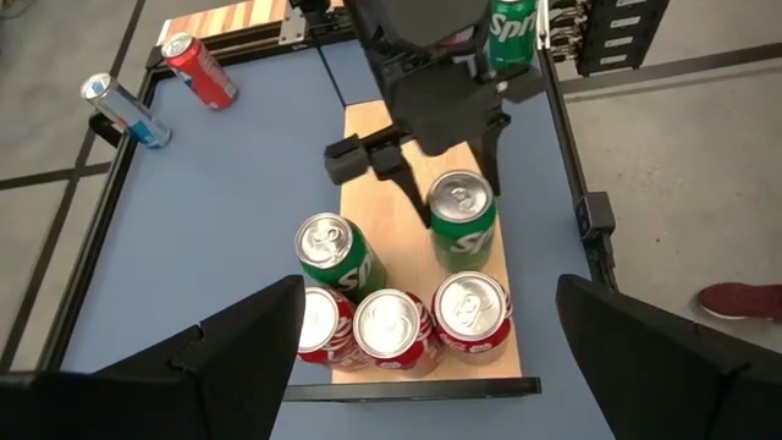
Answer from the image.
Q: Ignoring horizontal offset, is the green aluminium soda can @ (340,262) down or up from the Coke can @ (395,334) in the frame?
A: Up
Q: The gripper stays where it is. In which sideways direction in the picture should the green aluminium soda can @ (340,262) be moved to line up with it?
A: Right
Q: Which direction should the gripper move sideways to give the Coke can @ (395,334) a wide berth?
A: Right
